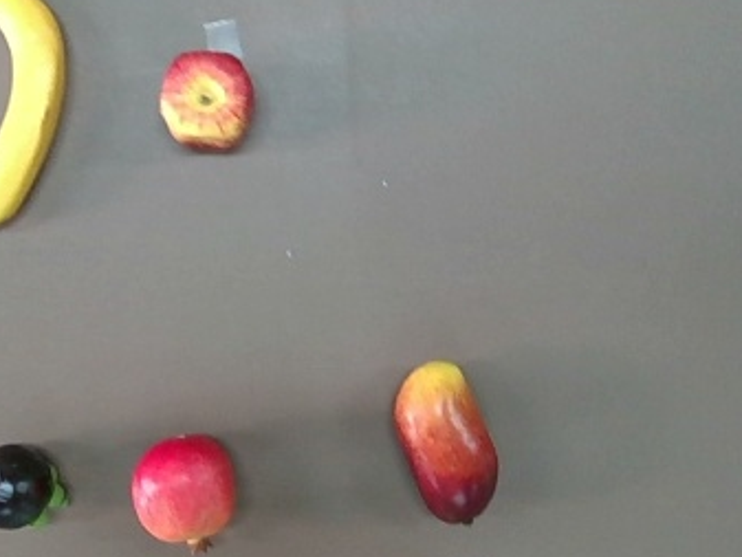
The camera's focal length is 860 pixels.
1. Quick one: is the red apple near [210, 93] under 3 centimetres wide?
Nope
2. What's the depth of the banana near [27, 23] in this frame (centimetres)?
The banana near [27, 23] sits about 62.0 centimetres away.
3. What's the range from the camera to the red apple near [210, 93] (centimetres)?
59.1 centimetres or so.
